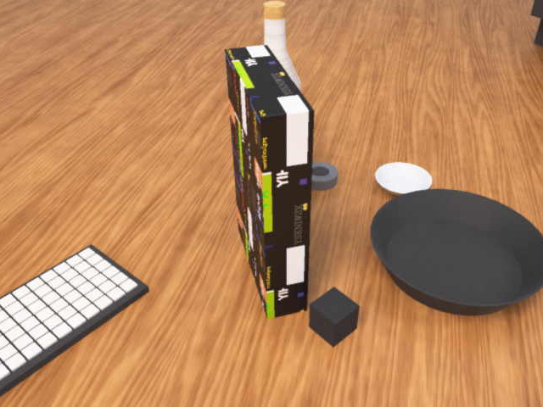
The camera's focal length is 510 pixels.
the bowl located at column 402, row 178 vs the pan located at column 472, row 250 depth delta:
0.150 meters
the surface at column 267, row 78 z-depth:
0.538 meters
camera-to-box located at column 271, row 175 distance:
0.510 meters
viewer distance to the surface at column 160, row 80:
1.232 meters
depth to the surface at column 361, row 242:
0.753 meters
the surface at column 323, row 274 depth:
0.701 meters
d(the box located at column 271, row 175, the bowl located at column 402, row 178):
0.432 meters
